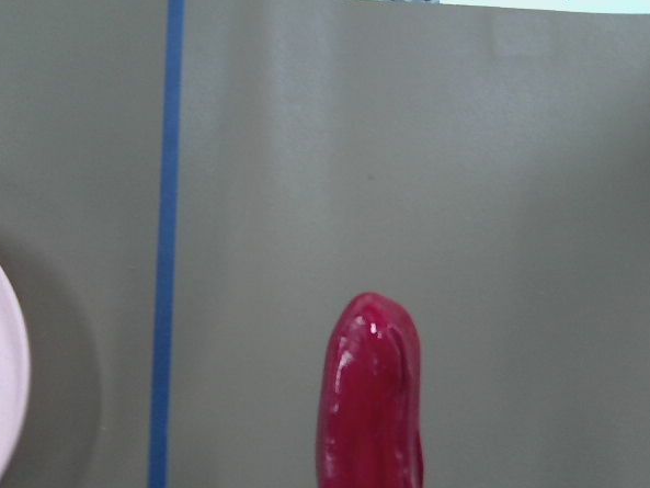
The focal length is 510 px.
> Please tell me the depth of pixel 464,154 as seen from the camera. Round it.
Approximately 0.32 m
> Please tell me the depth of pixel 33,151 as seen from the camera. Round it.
Approximately 0.30 m
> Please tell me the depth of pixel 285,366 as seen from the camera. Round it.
Approximately 0.29 m
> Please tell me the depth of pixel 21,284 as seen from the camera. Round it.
Approximately 0.29 m
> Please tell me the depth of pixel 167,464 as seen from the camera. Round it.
Approximately 0.28 m
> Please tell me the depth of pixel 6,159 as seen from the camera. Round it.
Approximately 0.30 m
